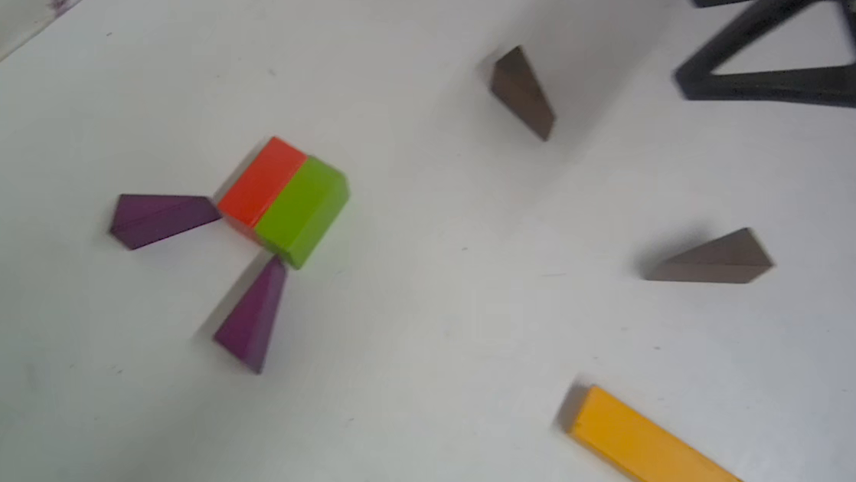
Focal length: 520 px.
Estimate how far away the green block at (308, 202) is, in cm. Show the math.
Physical size: about 6.2 cm
Endpoints: (275, 251), (333, 167)
Apparent size = sqrt((333 - 275)^2 + (251 - 167)^2) = 102 px
Distance = focal length * physical size / apparent size = 520 * 6.2 / 102 = 31.6 cm
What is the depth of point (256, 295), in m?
0.302
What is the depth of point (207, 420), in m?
0.301
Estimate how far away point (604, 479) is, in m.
0.285
